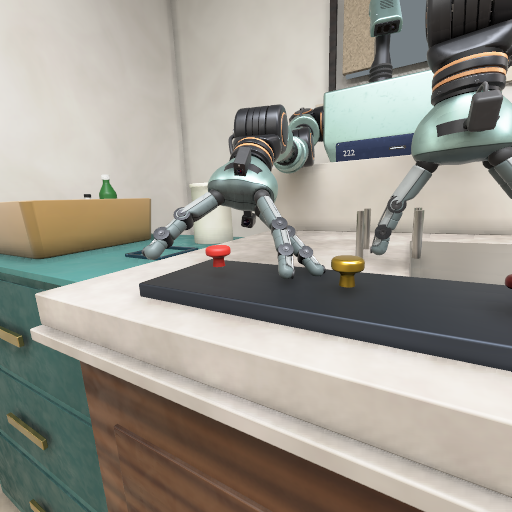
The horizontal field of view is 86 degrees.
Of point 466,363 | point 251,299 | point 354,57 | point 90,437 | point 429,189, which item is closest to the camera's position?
point 466,363

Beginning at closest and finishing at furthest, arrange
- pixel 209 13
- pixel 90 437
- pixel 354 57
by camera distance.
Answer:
pixel 90 437 → pixel 354 57 → pixel 209 13

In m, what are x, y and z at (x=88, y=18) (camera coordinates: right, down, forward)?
(-0.745, -1.057, 1.216)

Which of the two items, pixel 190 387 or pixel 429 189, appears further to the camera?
pixel 429 189

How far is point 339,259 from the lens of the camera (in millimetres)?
233

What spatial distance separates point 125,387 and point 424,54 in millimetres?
1447

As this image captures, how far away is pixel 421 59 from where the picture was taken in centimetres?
107.4

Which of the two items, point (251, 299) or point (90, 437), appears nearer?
point (251, 299)

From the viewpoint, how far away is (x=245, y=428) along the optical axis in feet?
0.600

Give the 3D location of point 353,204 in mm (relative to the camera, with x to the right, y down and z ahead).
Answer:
(266, -140, 745)

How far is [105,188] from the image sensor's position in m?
1.074

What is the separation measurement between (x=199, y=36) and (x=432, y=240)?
1710 millimetres

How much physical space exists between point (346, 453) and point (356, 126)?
0.890 m

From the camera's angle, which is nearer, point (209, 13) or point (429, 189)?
point (429, 189)

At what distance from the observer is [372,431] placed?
6.00 inches

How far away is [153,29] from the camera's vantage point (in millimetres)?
1514

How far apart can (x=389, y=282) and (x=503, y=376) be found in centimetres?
12.5

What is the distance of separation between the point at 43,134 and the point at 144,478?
4.265ft

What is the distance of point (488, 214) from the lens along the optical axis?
24.11 inches

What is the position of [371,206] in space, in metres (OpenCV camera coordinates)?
(0.306, -0.131, 0.725)

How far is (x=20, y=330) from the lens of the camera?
23.15 inches

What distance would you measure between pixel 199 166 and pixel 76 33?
79.7cm

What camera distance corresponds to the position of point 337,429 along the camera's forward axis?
163 millimetres
